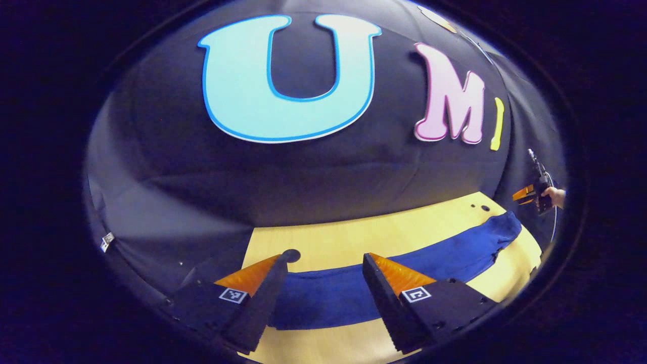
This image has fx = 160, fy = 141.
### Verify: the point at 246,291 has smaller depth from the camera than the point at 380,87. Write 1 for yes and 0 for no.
1

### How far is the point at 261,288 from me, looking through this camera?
7.8 centimetres.

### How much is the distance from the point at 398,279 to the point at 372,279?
Around 2.6 centimetres.

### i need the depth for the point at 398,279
8.6 centimetres or so.

